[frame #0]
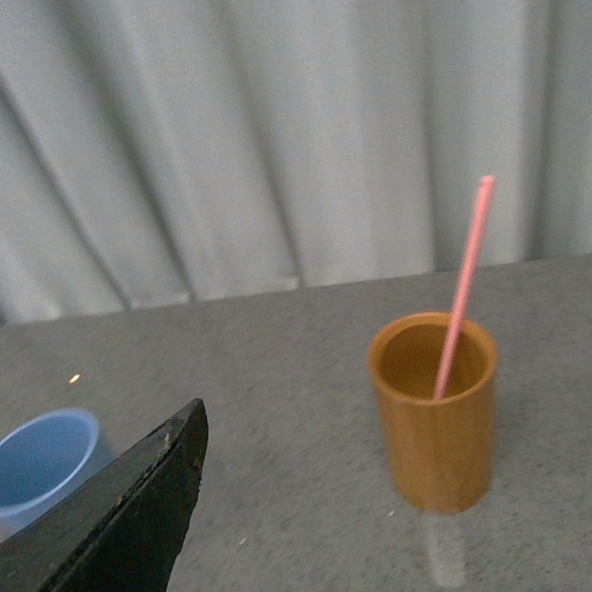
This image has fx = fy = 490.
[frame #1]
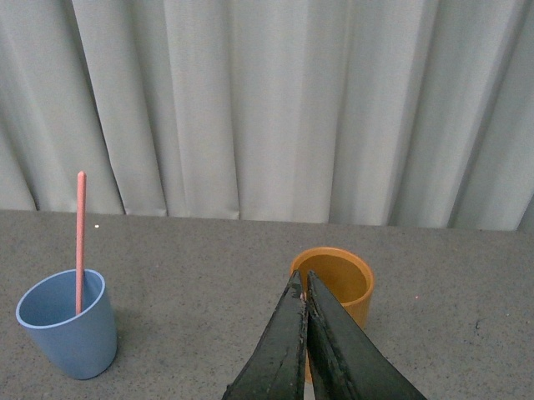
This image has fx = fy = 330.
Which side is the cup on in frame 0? right
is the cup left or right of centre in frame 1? left
